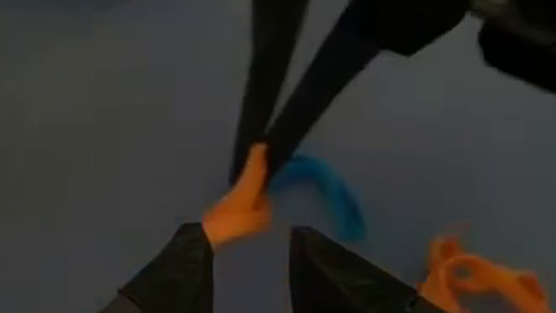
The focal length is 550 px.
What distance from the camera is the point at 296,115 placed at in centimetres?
16.4

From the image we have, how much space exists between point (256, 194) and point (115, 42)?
165 mm

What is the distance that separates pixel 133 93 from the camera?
0.26 meters

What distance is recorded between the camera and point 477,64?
32.8 cm

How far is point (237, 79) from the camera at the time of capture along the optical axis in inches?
11.08

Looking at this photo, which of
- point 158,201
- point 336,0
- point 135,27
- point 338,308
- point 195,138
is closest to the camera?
point 338,308

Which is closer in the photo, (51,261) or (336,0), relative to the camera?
(51,261)

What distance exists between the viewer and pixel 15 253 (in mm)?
186

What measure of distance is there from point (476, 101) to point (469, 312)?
13.3cm

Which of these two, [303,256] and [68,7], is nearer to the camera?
[303,256]

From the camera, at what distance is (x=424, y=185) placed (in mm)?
248

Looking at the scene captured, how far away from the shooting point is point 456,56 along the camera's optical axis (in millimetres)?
332

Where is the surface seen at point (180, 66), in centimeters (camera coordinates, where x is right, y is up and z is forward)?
(-5.2, 4.7, 28.2)

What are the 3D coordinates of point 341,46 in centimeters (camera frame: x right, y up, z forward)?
(1.8, 3.2, 16.2)

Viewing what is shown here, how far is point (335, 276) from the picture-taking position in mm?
84

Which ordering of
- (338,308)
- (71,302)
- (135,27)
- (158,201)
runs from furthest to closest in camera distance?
1. (135,27)
2. (158,201)
3. (71,302)
4. (338,308)

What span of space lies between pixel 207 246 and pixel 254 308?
10.2cm

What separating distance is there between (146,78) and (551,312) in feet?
0.66

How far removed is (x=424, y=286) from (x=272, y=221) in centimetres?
6.0

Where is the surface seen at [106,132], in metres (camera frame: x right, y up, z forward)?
(-0.078, 0.011, 0.239)

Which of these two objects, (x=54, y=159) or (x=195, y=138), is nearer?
(x=54, y=159)

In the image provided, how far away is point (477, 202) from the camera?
24.6cm

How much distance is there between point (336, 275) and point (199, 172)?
0.15 m
